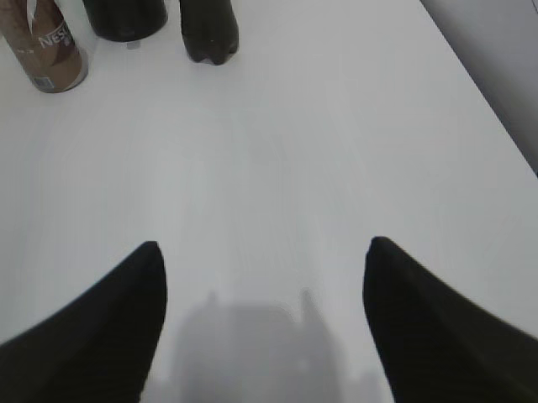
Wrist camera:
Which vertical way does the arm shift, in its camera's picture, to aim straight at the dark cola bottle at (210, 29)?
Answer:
up
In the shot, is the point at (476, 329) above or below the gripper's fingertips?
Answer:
below
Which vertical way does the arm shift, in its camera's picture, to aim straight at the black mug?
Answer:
up
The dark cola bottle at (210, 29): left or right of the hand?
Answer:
left
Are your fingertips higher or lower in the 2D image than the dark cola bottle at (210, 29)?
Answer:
lower
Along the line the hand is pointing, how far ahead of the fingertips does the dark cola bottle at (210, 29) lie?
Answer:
approx. 334 mm
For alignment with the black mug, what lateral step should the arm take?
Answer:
left 152 mm
